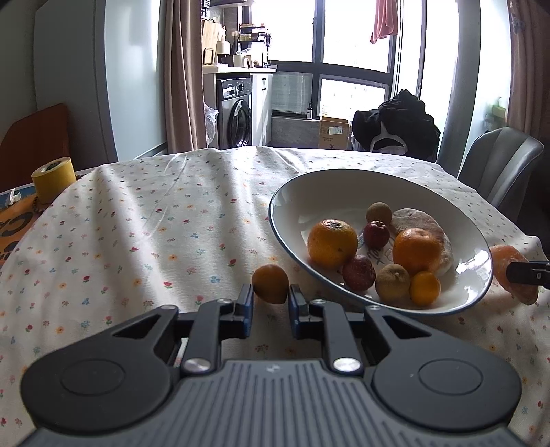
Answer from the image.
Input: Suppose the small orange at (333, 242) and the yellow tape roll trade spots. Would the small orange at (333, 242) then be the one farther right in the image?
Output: no
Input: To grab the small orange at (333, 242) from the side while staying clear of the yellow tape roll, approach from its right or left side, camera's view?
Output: right
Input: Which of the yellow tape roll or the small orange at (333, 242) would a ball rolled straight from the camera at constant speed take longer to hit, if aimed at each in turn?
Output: the yellow tape roll
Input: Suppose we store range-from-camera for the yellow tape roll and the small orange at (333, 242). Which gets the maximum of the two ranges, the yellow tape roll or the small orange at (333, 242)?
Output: the yellow tape roll
